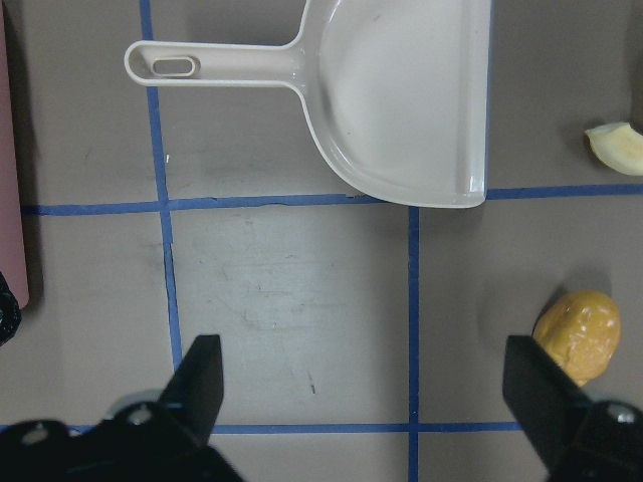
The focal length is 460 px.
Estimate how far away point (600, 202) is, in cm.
43.0
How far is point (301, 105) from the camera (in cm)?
44.0
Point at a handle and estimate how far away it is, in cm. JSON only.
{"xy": [159, 64], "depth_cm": 39.4}
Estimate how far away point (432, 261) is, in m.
0.443
